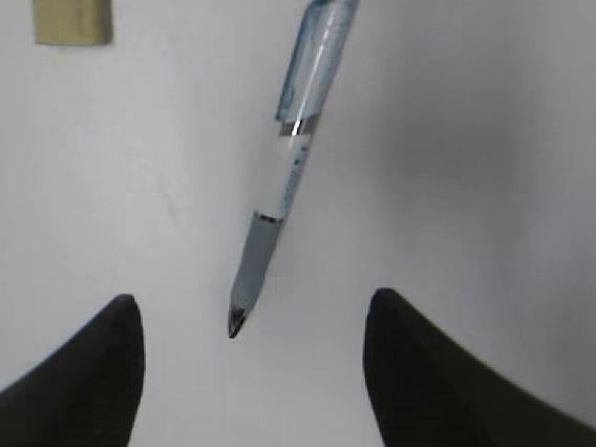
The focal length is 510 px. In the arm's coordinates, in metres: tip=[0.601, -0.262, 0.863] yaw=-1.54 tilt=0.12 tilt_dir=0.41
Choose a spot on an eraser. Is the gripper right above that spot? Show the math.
Eraser: at (69, 18)
Where the gripper would land: (261, 228)
Offset right in the picture ≈ -0.063 m
Offset up in the picture ≈ 0.073 m
Picture right, in the arm's axes = (cos(yaw), sin(yaw)) = (cos(-1.54), sin(-1.54)) = (0.031, -1.000)
Picture up, in the arm's axes = (-sin(yaw), cos(yaw)) = (1.000, 0.031)
Move = offset right * picture right + offset up * picture up = -0.063 * (0.031, -1.000) + 0.073 * (1.000, 0.031) = (0.071, 0.065) m
Goal = tip + move = (0.601, -0.262) + (0.071, 0.065) = (0.672, -0.197) m
Length of the move = sqrt(0.071^2 + 0.065^2) = 0.096 m
Lined up (within 0.02 m)? 0.096 >= 0.02, so no
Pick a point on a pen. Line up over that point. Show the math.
Pen: at (328, 15)
Where the gripper would land: (261, 228)
Offset right in the picture ≈ 0.022 m
Offset up in the picture ≈ 0.074 m
Picture right, in the arm's axes = (cos(yaw), sin(yaw)) = (cos(-1.54), sin(-1.54)) = (0.031, -1.000)
Picture up, in the arm's axes = (-sin(yaw), cos(yaw)) = (1.000, 0.031)
Move = offset right * picture right + offset up * picture up = 0.022 * (0.031, -1.000) + 0.074 * (1.000, 0.031) = (0.075, -0.020) m
Goal = tip + move = (0.601, -0.262) + (0.075, -0.020) = (0.676, -0.282) m
Length of the move = sqrt(0.075^2 + (-0.020)^2) = 0.078 m
Lined up before moving (within 0.02 m)? 0.078 >= 0.02, so no
